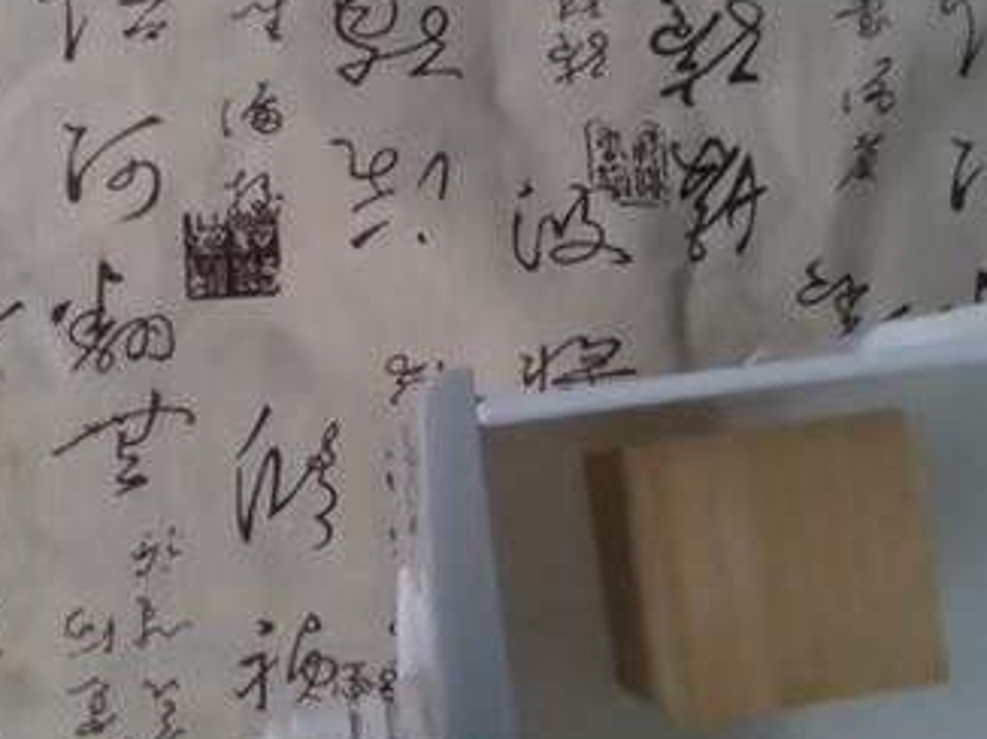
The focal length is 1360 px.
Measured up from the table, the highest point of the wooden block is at 0.16 meters.
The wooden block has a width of 0.08 meters.
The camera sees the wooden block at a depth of 0.30 meters.
